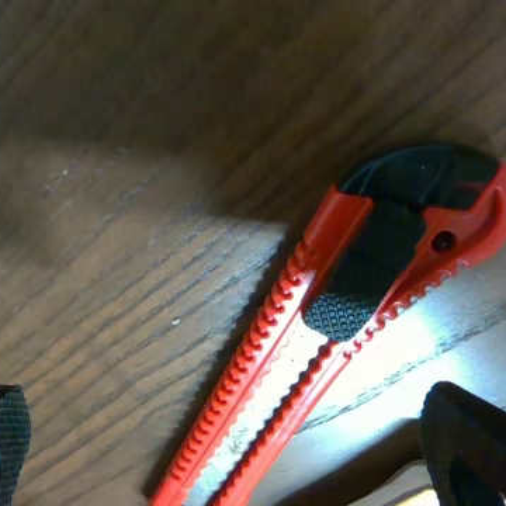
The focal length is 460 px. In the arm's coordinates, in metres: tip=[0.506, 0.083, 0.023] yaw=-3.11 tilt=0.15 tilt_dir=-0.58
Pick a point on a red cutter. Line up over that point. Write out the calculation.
Red cutter: pixel (415, 218)
Going straight down, the gripper lands at: (234, 351)
Offset right in the picture ~ 0.039 m
Offset up in the picture ~ 0.039 m
Picture right, in the arm's axes = (cos(yaw), sin(yaw)) = (cos(-3.11), sin(-3.11)) = (-1.000, -0.032)
Picture up, in the arm's axes = (-sin(yaw), cos(yaw)) = (0.032, -1.000)
Move = offset right * picture right + offset up * picture up = 0.039 * (-1.000, -0.032) + 0.039 * (0.032, -1.000) = (-0.038, -0.040) m
Target = tip + move = (0.506, 0.083) + (-0.038, -0.040) = (0.468, 0.043) m
Length of the move = sqrt((-0.038)**2 + (-0.040)**2) = 0.055 m
Lined up to begin with (within 0.02 m)? 0.055 >= 0.02, so no
